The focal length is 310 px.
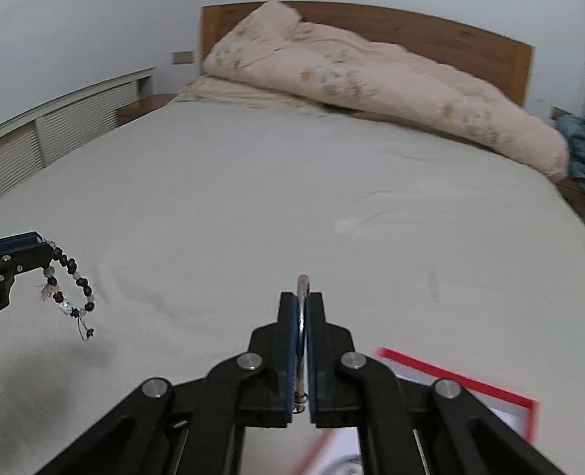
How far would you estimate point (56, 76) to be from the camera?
1035 mm

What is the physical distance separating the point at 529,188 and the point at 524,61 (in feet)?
2.88

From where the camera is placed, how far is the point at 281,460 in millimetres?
238

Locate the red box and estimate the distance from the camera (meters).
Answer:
(505, 411), 0.250 meters

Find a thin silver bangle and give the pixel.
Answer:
(302,333)

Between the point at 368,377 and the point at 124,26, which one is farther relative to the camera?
the point at 124,26

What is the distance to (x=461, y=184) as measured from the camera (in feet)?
2.37

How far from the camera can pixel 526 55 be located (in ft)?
3.27

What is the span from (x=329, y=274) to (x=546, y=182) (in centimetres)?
97.6

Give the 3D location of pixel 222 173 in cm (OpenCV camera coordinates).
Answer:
(-16.4, -14.8, 69.5)

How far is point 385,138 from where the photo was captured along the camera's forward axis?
3.167ft

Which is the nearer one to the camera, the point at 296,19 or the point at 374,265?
the point at 374,265

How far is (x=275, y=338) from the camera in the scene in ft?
0.31

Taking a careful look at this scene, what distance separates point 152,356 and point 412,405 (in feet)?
1.11

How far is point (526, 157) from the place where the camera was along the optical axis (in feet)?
2.92

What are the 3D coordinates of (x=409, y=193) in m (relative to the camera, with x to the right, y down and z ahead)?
(0.269, -0.100, 0.661)

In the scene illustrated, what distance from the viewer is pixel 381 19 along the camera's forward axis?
1174 millimetres

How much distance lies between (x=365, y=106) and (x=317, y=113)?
0.20 meters

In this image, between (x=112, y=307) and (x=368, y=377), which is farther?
(x=112, y=307)
